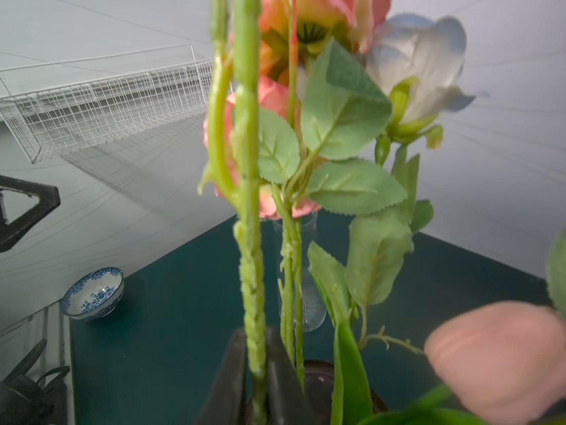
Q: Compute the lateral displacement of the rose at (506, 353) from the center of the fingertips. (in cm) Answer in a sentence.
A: Measured sideways from the fingers, the position of the rose at (506, 353) is 9 centimetres right.
